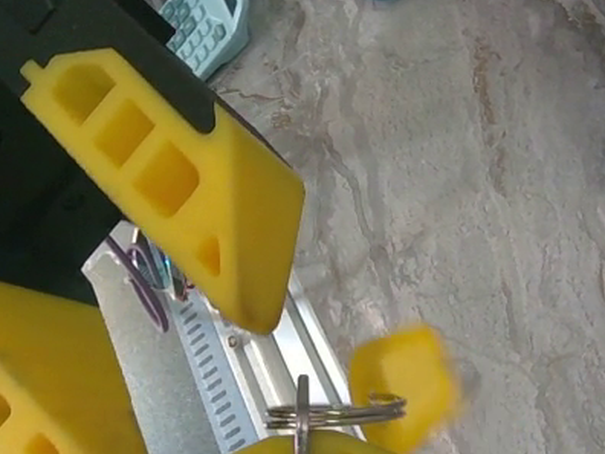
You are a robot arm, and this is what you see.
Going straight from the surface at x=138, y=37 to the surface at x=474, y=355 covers 33.6 cm.
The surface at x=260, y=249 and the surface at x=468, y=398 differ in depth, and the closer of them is the surface at x=260, y=249.
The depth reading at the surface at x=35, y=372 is 11.6 cm.
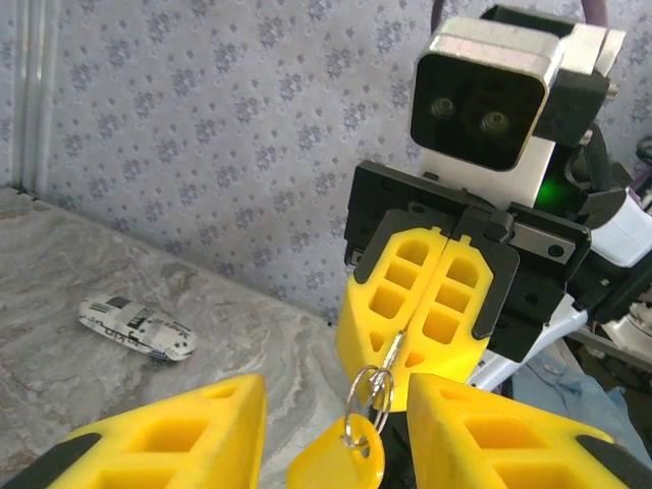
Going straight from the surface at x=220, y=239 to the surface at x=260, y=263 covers 9.2 cm.
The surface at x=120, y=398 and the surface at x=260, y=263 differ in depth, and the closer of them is the surface at x=120, y=398.
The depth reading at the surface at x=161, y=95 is 69.1 cm.
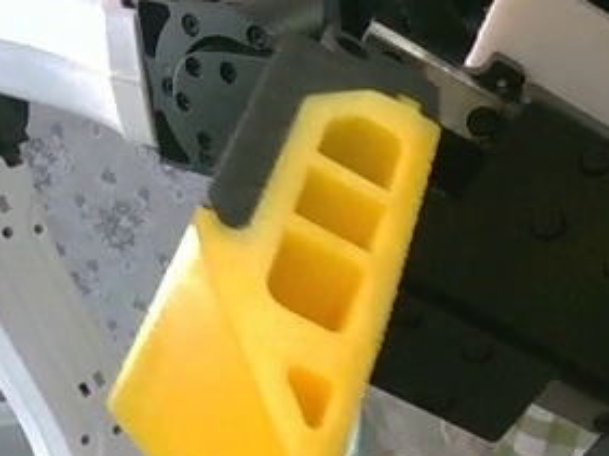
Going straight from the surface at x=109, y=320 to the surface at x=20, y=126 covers 39.4 cm.
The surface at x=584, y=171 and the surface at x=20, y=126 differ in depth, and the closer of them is the surface at x=584, y=171.
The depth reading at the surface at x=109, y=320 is 81.8 cm.
